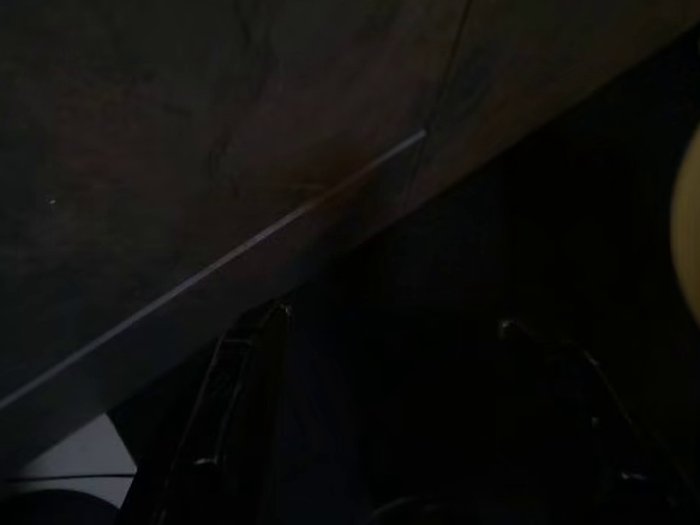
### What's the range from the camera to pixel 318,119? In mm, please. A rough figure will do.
245

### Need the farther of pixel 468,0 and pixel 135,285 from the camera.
pixel 135,285

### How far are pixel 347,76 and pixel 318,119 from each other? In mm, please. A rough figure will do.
29

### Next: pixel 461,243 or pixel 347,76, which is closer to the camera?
pixel 347,76

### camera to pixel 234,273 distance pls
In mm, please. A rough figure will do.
392

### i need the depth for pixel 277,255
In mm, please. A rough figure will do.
427

